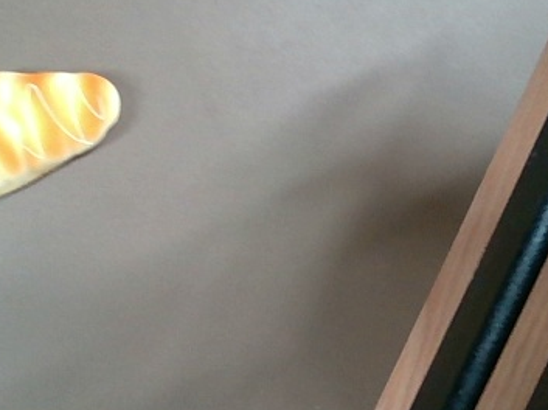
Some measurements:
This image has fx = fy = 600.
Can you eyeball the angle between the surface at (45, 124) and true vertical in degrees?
78
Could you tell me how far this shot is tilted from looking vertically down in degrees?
9
